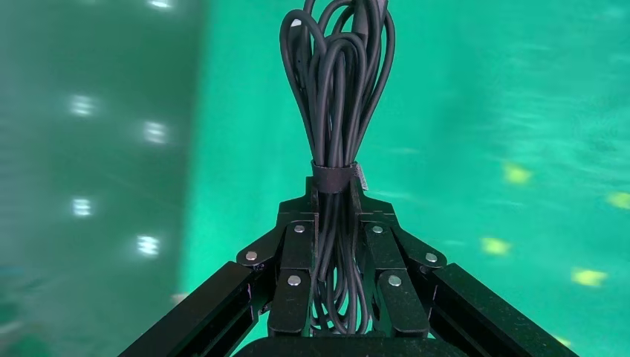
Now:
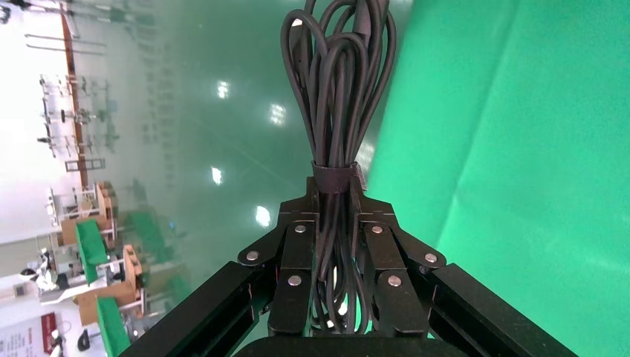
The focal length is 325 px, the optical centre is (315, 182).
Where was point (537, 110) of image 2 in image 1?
hidden
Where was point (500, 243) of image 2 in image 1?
hidden
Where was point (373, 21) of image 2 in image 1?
moved
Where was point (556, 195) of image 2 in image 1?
hidden
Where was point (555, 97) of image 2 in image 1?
hidden
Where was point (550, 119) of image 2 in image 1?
hidden
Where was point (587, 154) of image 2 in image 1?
hidden
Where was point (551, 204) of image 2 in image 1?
hidden
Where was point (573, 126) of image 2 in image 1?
hidden
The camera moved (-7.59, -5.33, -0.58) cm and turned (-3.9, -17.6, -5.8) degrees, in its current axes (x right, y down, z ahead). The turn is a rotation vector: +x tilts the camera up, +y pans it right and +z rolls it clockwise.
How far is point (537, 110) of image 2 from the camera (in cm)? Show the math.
Match in image 1: hidden, so can't triangulate
Depth ≈ 25.4 cm
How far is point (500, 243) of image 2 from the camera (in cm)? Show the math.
Match in image 1: hidden, so can't triangulate
Depth ≈ 29.1 cm
